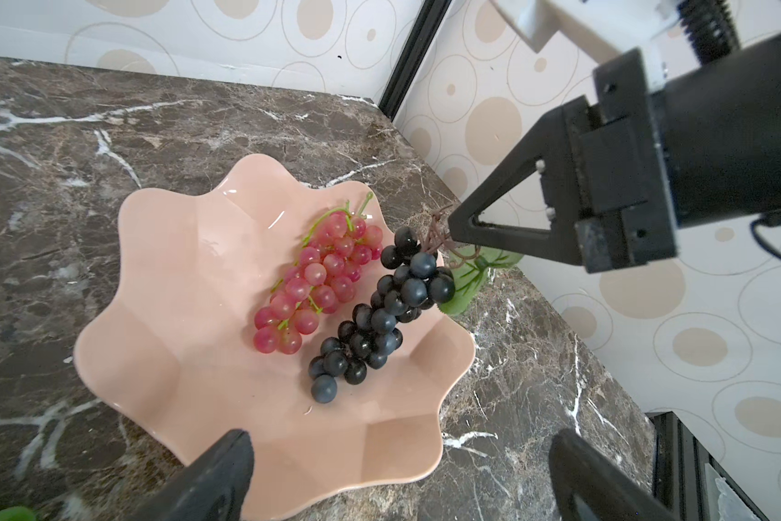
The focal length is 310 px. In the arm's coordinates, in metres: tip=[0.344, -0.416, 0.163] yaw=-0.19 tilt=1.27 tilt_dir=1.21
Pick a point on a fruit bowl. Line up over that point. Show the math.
Fruit bowl: pixel (170, 362)
Going straight down, the gripper lands at: (311, 501)
Error right in the picture ≈ -0.086 m
Error up in the picture ≈ 0.061 m
Picture right, in the arm's axes = (cos(yaw), sin(yaw)) = (cos(-0.19), sin(-0.19)) = (0.982, -0.189)
Picture up, in the arm's axes = (-sin(yaw), cos(yaw)) = (0.189, 0.982)
Move = error right × picture right + error up × picture up = -0.086 × (0.982, -0.189) + 0.061 × (0.189, 0.982) = (-0.073, 0.076) m
Goal = tip + move = (0.344, -0.416) + (-0.073, 0.076) = (0.271, -0.340) m
Distance to move = √((-0.073)² + 0.076²) = 0.105 m
Lined up to begin with (within 0.02 m)? 0.105 ≥ 0.02, so no
